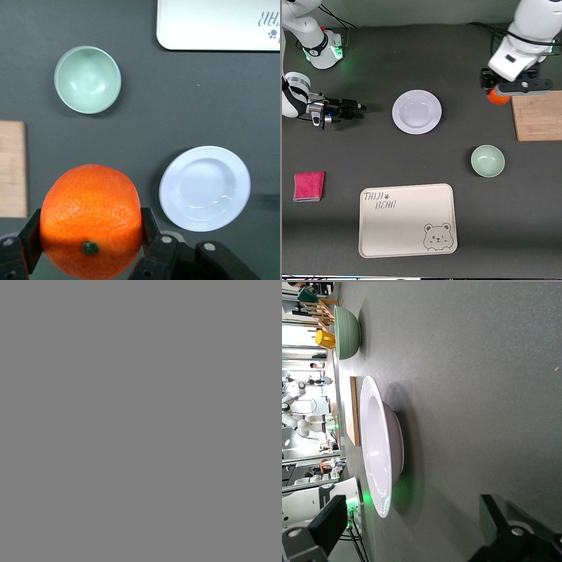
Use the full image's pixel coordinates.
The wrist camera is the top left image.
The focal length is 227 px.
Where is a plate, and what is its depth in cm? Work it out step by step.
Position in the image: (204, 187)
Opposite edges: (158, 189), (250, 189)
Apparent size = 250 - 158 = 92 px
Actual size ~ 23.0 cm
Depth = focal length * actual size / apparent size = 227 * 23.0 / 92 = 56.8 cm
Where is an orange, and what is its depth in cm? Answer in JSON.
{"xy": [91, 221], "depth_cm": 11.9}
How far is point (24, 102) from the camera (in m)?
0.524
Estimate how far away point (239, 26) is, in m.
0.504
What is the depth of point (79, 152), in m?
0.549
